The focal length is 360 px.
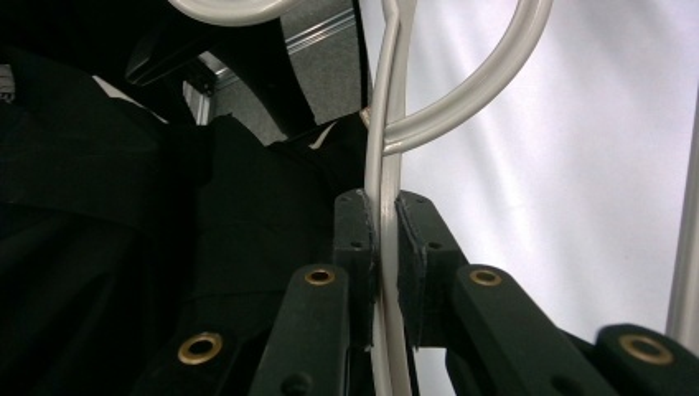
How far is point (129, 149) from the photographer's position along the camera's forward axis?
0.277 m

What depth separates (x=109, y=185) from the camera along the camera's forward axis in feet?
0.815

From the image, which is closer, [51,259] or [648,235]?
[648,235]

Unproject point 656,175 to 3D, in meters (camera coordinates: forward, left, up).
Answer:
(0.178, -0.154, 0.011)

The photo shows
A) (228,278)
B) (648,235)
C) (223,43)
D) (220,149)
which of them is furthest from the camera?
(223,43)

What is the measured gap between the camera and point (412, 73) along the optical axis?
0.882ft

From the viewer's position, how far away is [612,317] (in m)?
0.164

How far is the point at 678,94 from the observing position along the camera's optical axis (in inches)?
7.37

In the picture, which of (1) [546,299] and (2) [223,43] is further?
(2) [223,43]

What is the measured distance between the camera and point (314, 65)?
1407 mm

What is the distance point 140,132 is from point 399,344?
28.8cm

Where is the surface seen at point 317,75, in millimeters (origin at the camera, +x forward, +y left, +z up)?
(1379, 122, 472)

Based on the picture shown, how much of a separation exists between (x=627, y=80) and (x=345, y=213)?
0.205 metres

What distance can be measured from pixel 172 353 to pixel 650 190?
216 mm

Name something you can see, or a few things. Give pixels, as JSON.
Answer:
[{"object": "hanger", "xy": [384, 205]}]

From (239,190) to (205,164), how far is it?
0.057 metres

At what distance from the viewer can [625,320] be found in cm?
16.2

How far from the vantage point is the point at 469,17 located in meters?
0.266
